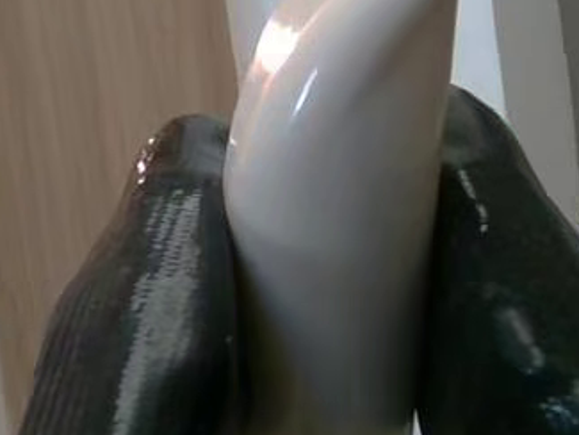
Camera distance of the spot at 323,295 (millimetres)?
68 mm.
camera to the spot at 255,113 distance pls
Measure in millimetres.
65 mm.
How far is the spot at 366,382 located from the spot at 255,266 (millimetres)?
16 mm.
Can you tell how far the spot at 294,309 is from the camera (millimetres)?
69 mm.
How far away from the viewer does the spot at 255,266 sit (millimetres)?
68 mm.
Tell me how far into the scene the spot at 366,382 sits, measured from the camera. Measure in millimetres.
74 mm.
